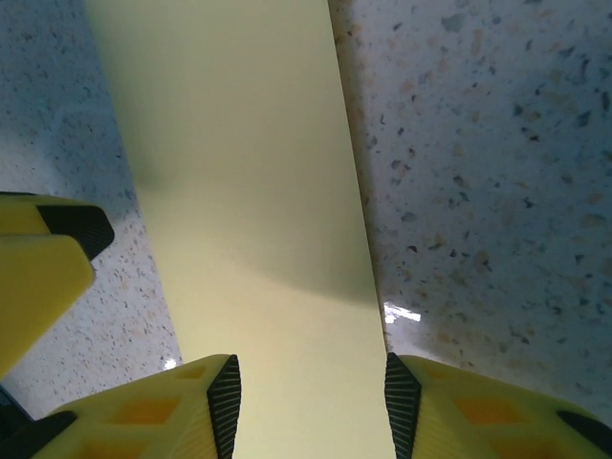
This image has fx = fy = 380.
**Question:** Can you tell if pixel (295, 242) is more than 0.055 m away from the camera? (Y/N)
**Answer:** Y

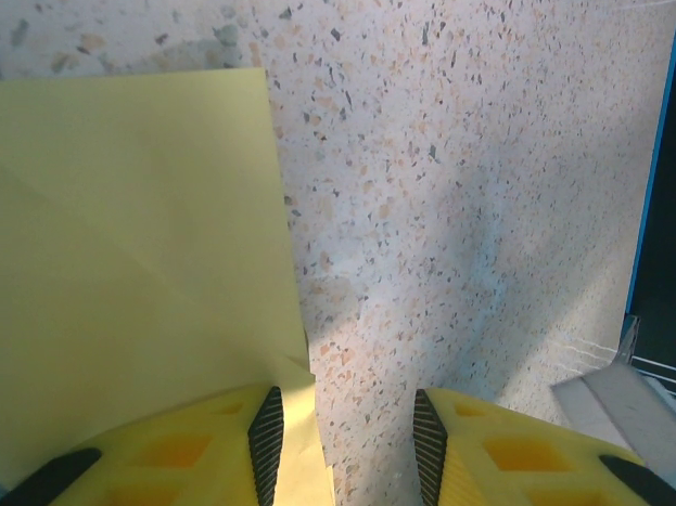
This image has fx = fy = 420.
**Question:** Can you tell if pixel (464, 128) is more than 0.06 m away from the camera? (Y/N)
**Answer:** Y

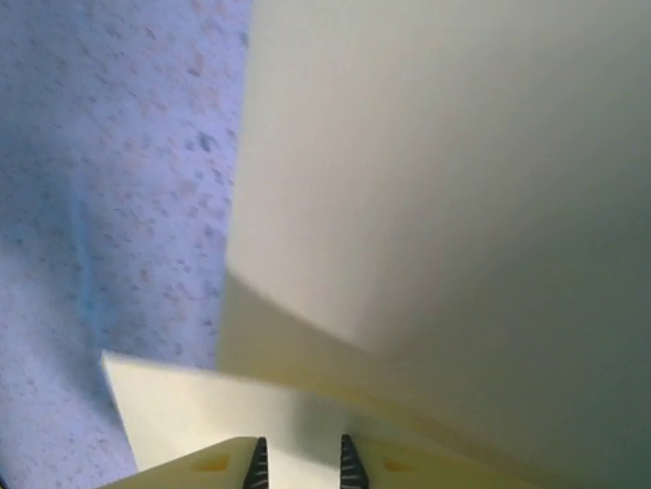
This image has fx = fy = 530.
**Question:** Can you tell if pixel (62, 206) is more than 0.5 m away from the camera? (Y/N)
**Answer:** N

